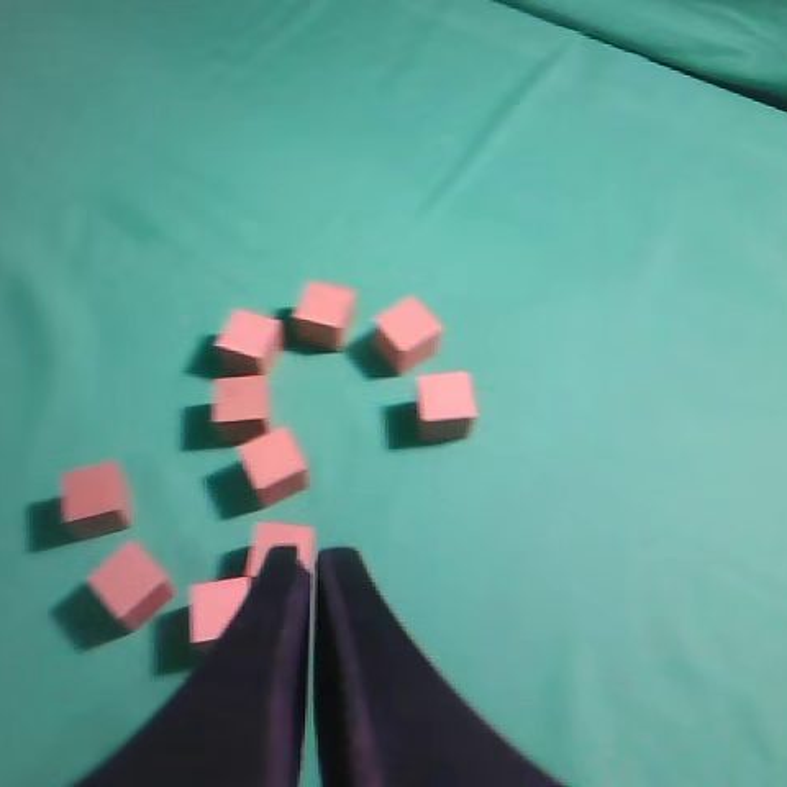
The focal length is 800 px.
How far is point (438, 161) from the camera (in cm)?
60.8
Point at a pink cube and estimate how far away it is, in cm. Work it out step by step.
Pixel: (130, 582)
Edge pixels: (106, 559), (155, 612)
Span in the image = √((155 - 106)² + (612 - 559)²) = 72 px
Real span ≈ 3.9 cm
Depth = focal length × real span / span in the image = 800 × 3.9 / 72 = 43.3 cm
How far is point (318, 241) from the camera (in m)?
0.574
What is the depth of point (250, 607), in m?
0.095
